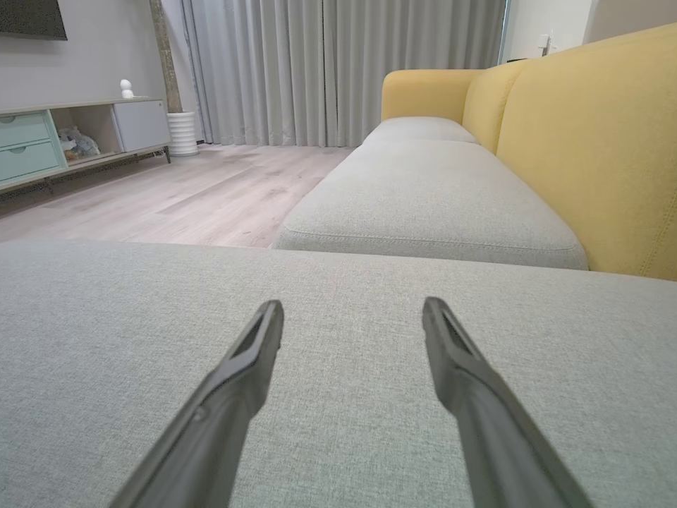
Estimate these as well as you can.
camera depth of the spot at column 335, row 85 - 3.41 m
camera depth of the spot at column 482, row 315 - 0.30 m
camera depth of the spot at column 25, row 31 - 2.01 m
camera depth of the spot at column 312, row 173 - 2.53 m
